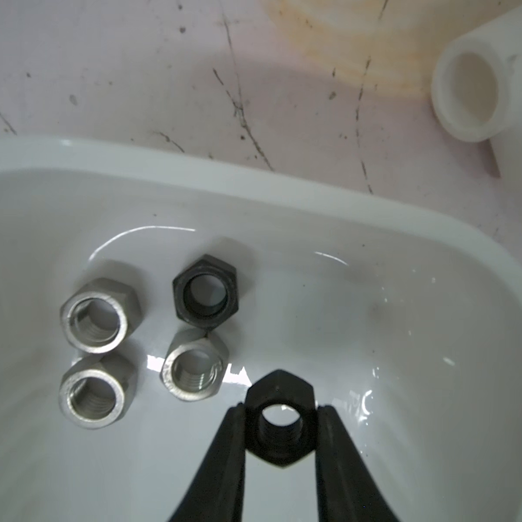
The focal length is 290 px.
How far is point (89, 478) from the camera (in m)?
0.128
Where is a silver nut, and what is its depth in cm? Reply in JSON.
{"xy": [100, 314], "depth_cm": 11.3}
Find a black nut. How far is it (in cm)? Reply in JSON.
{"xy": [205, 316], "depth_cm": 11.3}
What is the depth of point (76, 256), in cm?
11.3
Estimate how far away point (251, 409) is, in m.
0.092
